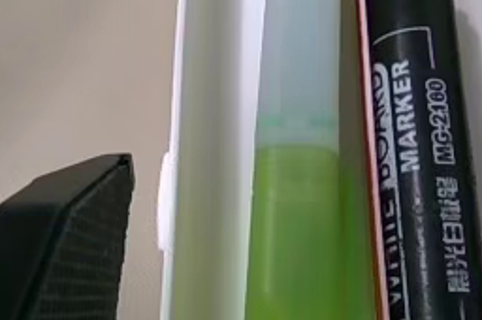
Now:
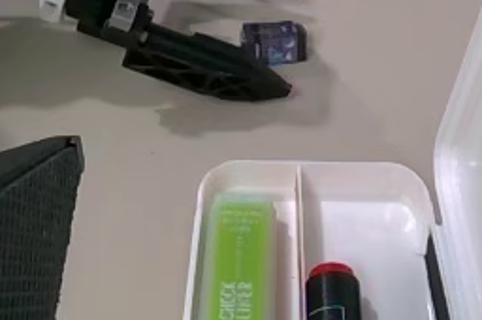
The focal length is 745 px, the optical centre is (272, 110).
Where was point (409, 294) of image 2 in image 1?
out of view
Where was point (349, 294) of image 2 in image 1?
[436, 7]
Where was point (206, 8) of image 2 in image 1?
out of view
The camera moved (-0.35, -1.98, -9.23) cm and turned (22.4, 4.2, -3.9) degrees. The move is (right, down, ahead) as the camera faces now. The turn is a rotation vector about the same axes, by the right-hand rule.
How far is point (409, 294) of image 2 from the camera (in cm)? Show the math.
Match in image 1: out of view, so can't triangulate
Depth by eye ≈ 25.3 cm
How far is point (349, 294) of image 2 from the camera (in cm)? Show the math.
Match in image 1: (436, 7)
Lens distortion: small
Without the rotation = (436, 7) rotated by (-22.4, -4.2, 3.9) degrees = (379, 312)
Disparity in x = 379 - 349 = 30 px
Pixels from centre = 379 - 272 = 107 px
Depth = (focal length * move right - pixels from centre * move ahead) / disparity = (745 * (-0.35) - 107 * (-9.23)) / 30 = (-260.75 - (-987.61)) / 30 = 726.86 / 30 = 24.2 cm
